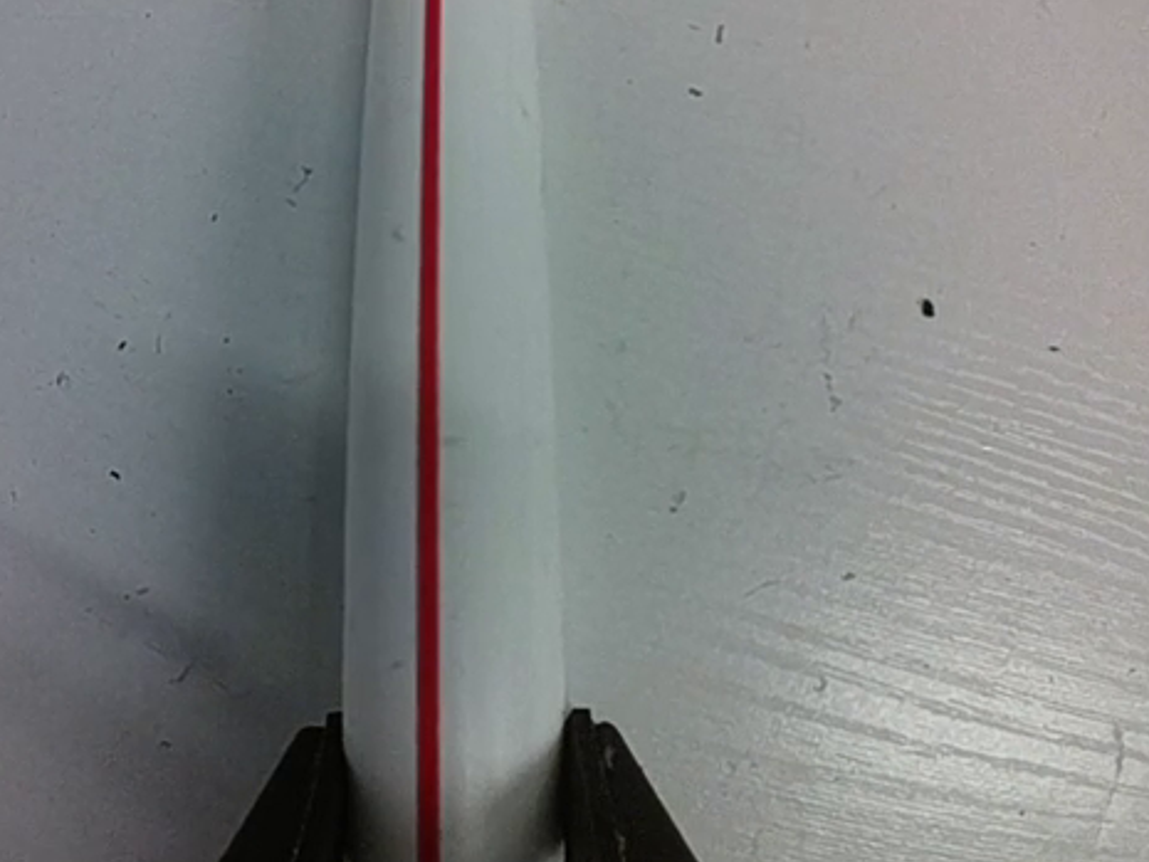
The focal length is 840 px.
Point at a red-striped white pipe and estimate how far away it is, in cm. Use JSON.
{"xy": [453, 685], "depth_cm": 9.5}
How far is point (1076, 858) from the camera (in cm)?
7.5
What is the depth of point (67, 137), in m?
0.151
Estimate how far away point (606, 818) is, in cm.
7.5
